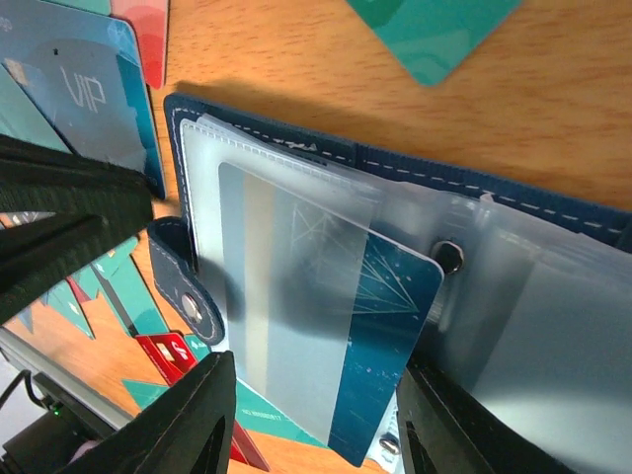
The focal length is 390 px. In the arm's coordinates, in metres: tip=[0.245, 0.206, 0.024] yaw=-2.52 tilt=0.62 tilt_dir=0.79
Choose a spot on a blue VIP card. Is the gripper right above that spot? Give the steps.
Blue VIP card: pixel (73, 59)
Going straight down, the gripper lands at: (324, 361)
Gap right in the picture ≈ -0.098 m
Gap up in the picture ≈ 0.063 m
Picture right, in the arm's axes = (cos(yaw), sin(yaw)) = (cos(-2.52), sin(-2.52)) = (-0.813, -0.582)
Picture up, in the arm's axes = (-sin(yaw), cos(yaw)) = (0.582, -0.813)
Move = gap right × picture right + gap up × picture up = -0.098 × (-0.813, -0.582) + 0.063 × (0.582, -0.813) = (0.116, 0.006) m
Goal = tip + move = (0.245, 0.206) + (0.116, 0.006) = (0.361, 0.212) m
Distance to move = √(0.116² + 0.006²) = 0.116 m
Lined up (within 0.02 m)? 0.116 ≥ 0.02, so no
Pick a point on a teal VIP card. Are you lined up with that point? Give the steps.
Teal VIP card: pixel (431, 35)
Going straight down, the gripper lands at: (324, 361)
Gap right in the picture ≈ 0.012 m
Gap up in the picture ≈ 0.074 m
Picture right, in the arm's axes = (cos(yaw), sin(yaw)) = (cos(-2.52), sin(-2.52)) = (-0.813, -0.582)
Picture up, in the arm's axes = (-sin(yaw), cos(yaw)) = (0.582, -0.813)
Move = gap right × picture right + gap up × picture up = 0.012 × (-0.813, -0.582) + 0.074 × (0.582, -0.813) = (0.033, -0.067) m
Goal = tip + move = (0.245, 0.206) + (0.033, -0.067) = (0.278, 0.139) m
Distance to move = √(0.033² + (-0.067)²) = 0.075 m
Lined up (within 0.02 m)? 0.075 ≥ 0.02, so no
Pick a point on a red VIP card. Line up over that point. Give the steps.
Red VIP card: pixel (168, 350)
Going straight down, the gripper lands at: (324, 361)
Gap right in the picture ≈ -0.099 m
Gap up in the picture ≈ -0.070 m (measured parallel to the ground, though from here the point appears above the landing spot)
Picture right, in the arm's axes = (cos(yaw), sin(yaw)) = (cos(-2.52), sin(-2.52)) = (-0.813, -0.582)
Picture up, in the arm's axes = (-sin(yaw), cos(yaw)) = (0.582, -0.813)
Move = gap right × picture right + gap up × picture up = -0.099 × (-0.813, -0.582) + (-0.070) × (0.582, -0.813) = (0.040, 0.115) m
Goal = tip + move = (0.245, 0.206) + (0.040, 0.115) = (0.285, 0.321) m
Distance to move = √(0.040² + 0.115²) = 0.122 m
Lined up already (within 0.02 m)? 0.122 ≥ 0.02, so no
